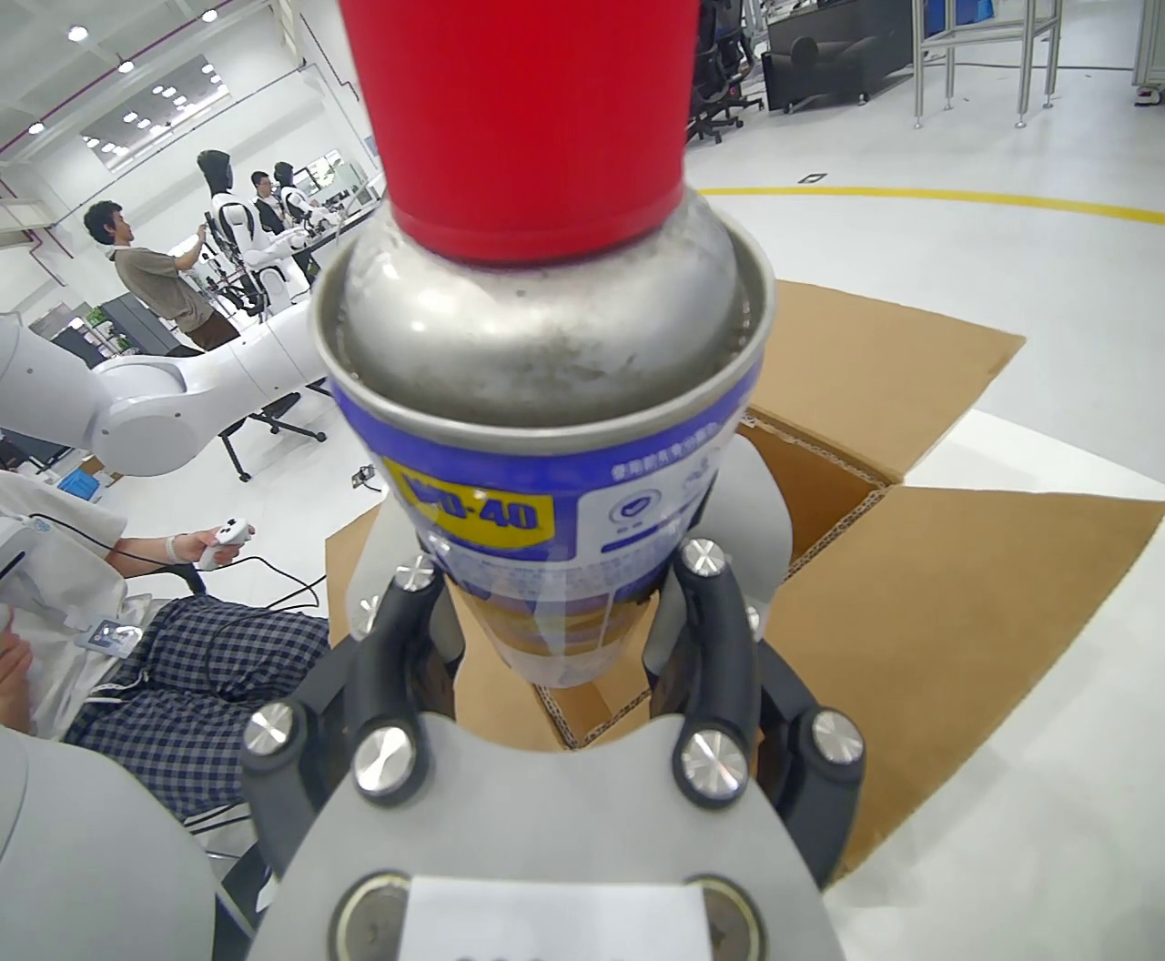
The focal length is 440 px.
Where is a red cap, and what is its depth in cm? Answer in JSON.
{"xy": [528, 128], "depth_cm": 3.9}
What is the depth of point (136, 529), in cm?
251.3
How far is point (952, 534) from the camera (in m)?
0.174
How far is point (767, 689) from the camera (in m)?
0.075
